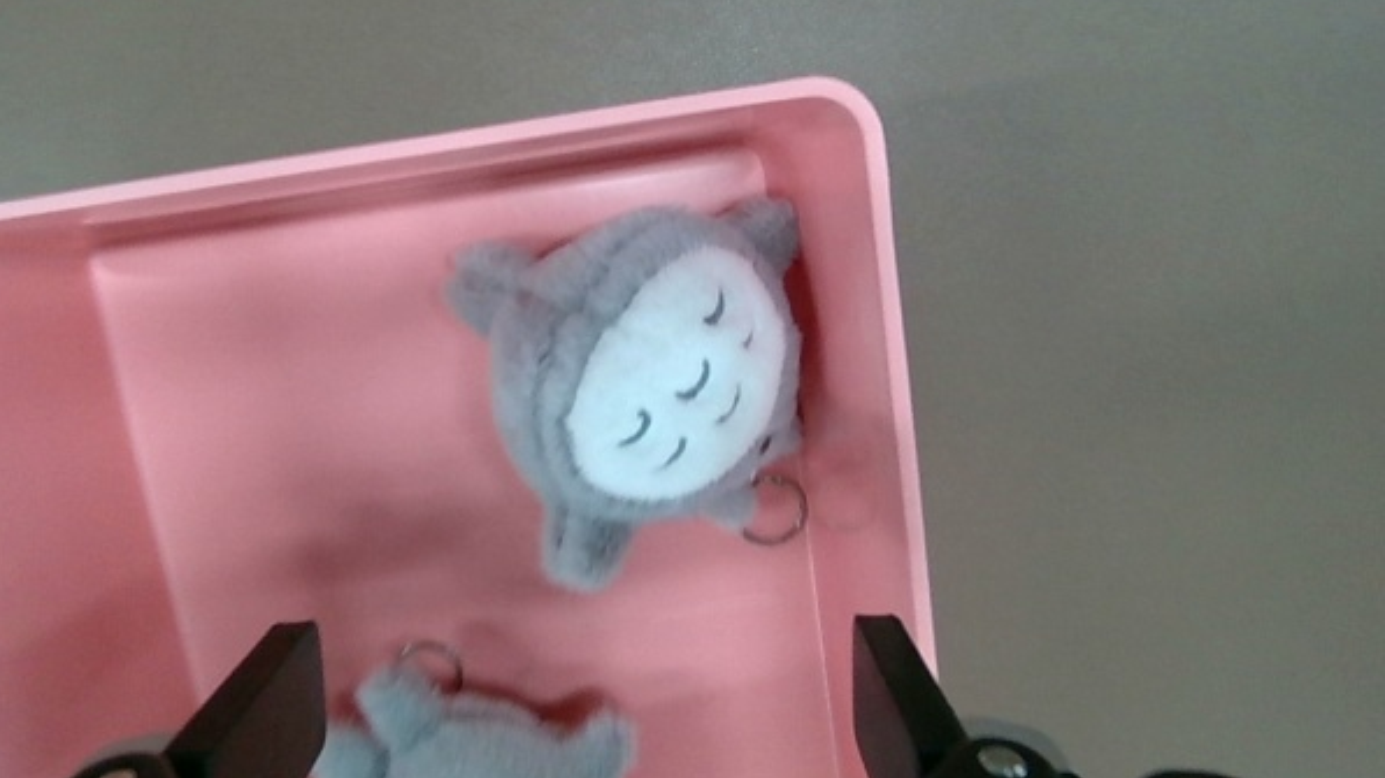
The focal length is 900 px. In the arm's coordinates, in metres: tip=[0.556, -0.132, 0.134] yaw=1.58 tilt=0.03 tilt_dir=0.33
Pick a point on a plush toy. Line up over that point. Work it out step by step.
Plush toy: at (644, 340)
Where the gripper would land: (599, 498)
Gap right in the image ≈ 0.012 m
Gap up in the image ≈ 0.042 m
Image right, in the arm's axes = (cos(yaw), sin(yaw)) = (cos(1.58), sin(1.58)) = (-0.009, 1.000)
Image up, in the arm's axes = (-sin(yaw), cos(yaw)) = (-1.000, -0.009)
Move = gap right × image right + gap up × image up = 0.012 × (-0.009, 1.000) + 0.042 × (-1.000, -0.009) = (-0.042, 0.012) m
Goal = tip + move = (0.556, -0.132) + (-0.042, 0.012) = (0.514, -0.120) m
Distance to move = √((-0.042)² + 0.012²) = 0.044 m
Already lined up (within 0.02 m)? 0.044 ≥ 0.02, so no
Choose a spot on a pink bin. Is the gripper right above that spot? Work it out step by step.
Pink bin: at (194, 419)
Where the gripper would land: (599, 498)
Gap right in the image ≈ -0.136 m
Gap up in the image ≈ 0.004 m
Image right, in the arm's axes = (cos(yaw), sin(yaw)) = (cos(1.58), sin(1.58)) = (-0.009, 1.000)
Image up, in the arm's axes = (-sin(yaw), cos(yaw)) = (-1.000, -0.009)
Move = gap right × image right + gap up × image up = -0.136 × (-0.009, 1.000) + 0.004 × (-1.000, -0.009) = (-0.003, -0.136) m
Goal = tip + move = (0.556, -0.132) + (-0.003, -0.136) = (0.553, -0.268) m
Distance to move = √((-0.003)² + (-0.136)²) = 0.136 m
Lined up (within 0.02 m)? 0.136 ≥ 0.02, so no
